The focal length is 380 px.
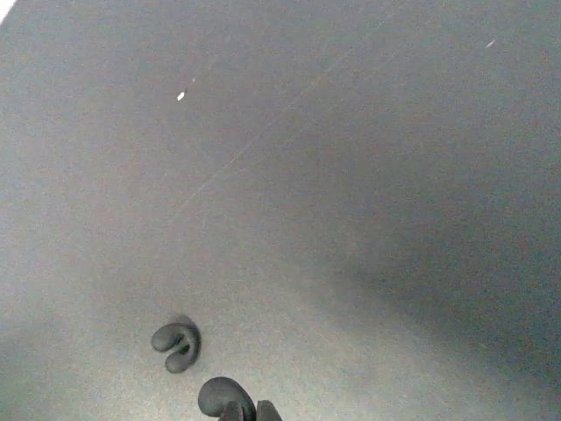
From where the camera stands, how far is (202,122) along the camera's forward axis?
246 millimetres

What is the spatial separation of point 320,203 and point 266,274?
0.158 ft

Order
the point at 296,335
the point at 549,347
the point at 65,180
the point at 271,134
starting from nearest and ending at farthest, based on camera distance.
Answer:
the point at 549,347
the point at 296,335
the point at 271,134
the point at 65,180

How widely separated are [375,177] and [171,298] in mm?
133

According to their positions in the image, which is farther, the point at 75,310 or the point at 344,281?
the point at 75,310

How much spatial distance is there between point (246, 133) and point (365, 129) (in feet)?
0.231

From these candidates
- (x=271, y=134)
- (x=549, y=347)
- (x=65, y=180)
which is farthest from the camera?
(x=65, y=180)

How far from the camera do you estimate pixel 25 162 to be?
11.53 inches

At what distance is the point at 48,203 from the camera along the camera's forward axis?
27.1 cm

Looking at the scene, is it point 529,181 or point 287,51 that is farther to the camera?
point 287,51

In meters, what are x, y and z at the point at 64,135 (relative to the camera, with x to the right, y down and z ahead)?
(-0.173, -0.060, 0.286)

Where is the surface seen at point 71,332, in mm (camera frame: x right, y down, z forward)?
(-137, 80, 234)

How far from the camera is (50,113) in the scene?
0.299 metres

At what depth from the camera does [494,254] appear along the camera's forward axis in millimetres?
177

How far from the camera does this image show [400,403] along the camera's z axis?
0.171 meters

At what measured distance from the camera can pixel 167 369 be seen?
206 millimetres

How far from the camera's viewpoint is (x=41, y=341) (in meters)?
0.239

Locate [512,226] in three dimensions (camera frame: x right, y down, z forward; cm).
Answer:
(10.1, 0.7, 17.8)

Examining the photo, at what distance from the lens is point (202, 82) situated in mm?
255

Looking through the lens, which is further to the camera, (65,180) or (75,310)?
(65,180)

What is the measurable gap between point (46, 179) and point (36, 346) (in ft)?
0.409

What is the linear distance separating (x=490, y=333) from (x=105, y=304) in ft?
0.687

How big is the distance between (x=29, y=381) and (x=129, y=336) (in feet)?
0.281
